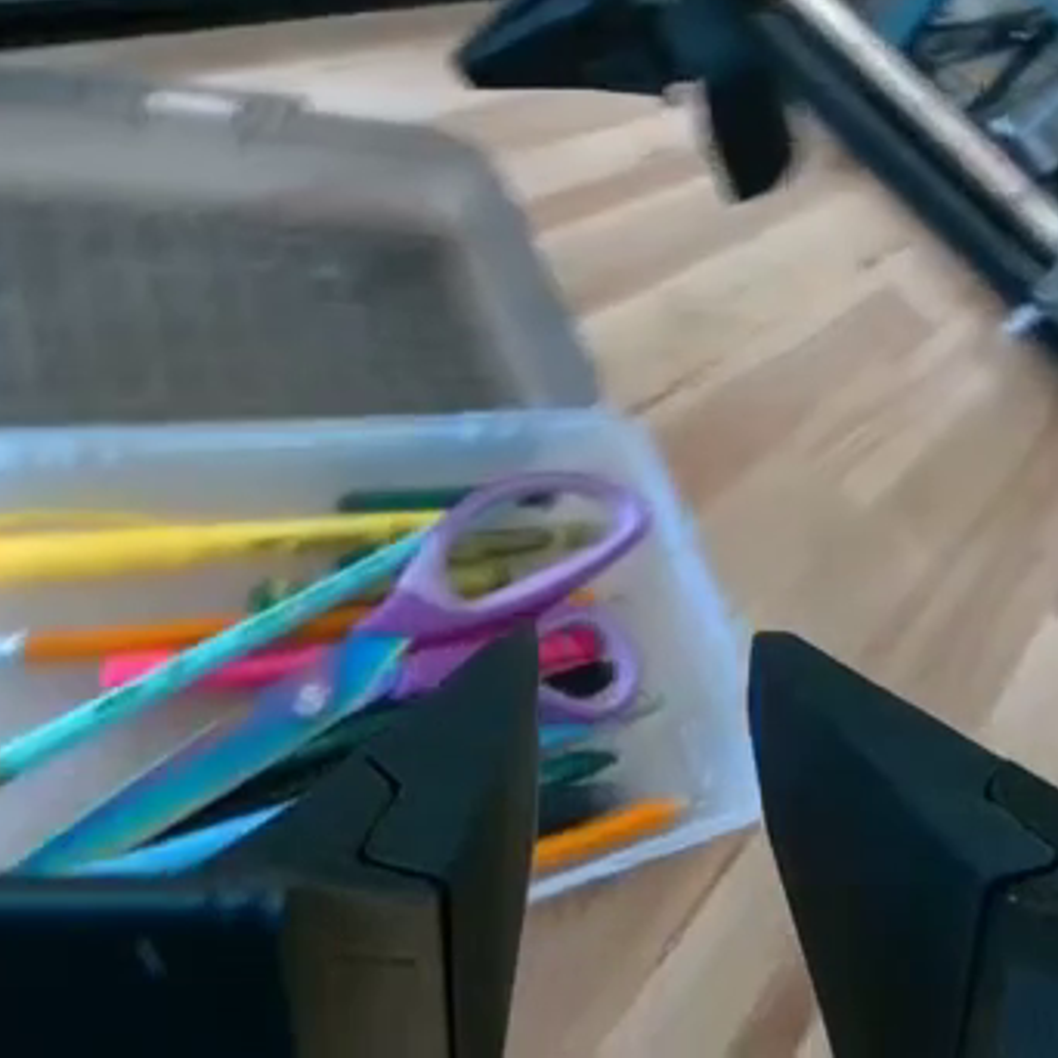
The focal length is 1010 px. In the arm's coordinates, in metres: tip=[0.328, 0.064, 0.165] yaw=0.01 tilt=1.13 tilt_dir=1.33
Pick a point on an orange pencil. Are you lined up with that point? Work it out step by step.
Orange pencil: pixel (641, 821)
Spot straight below the gripper: (260, 1037)
Offset right in the picture ≈ 0.093 m
Offset up in the picture ≈ 0.063 m
Picture right, in the arm's axes = (cos(yaw), sin(yaw)) = (cos(0.01), sin(0.01)) = (1.000, 0.010)
Picture up, in the arm's axes = (-sin(yaw), cos(yaw)) = (-0.010, 1.000)
Move = offset right * picture right + offset up * picture up = 0.093 * (1.000, 0.010) + 0.063 * (-0.010, 1.000) = (0.092, 0.064) m
Goal = tip + move = (0.328, 0.064) + (0.092, 0.064) = (0.420, 0.128) m
Length of the move = sqrt(0.092^2 + 0.064^2) = 0.112 m
Lined up (within 0.02 m)? 0.112 >= 0.02, so no
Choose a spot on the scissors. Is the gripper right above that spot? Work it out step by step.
Scissors: pixel (434, 626)
Spot straight below the gripper: (260, 1037)
Offset right in the picture ≈ 0.021 m
Offset up in the picture ≈ 0.101 m
Picture right, in the arm's axes = (cos(yaw), sin(yaw)) = (cos(0.01), sin(0.01)) = (1.000, 0.010)
Picture up, in the arm's axes = (-sin(yaw), cos(yaw)) = (-0.010, 1.000)
Move = offset right * picture right + offset up * picture up = 0.021 * (1.000, 0.010) + 0.101 * (-0.010, 1.000) = (0.020, 0.101) m
Goal = tip + move = (0.328, 0.064) + (0.020, 0.101) = (0.348, 0.165) m
Length of the move = sqrt(0.020^2 + 0.101^2) = 0.103 m
Lined up (within 0.02 m)? 0.103 >= 0.02, so no
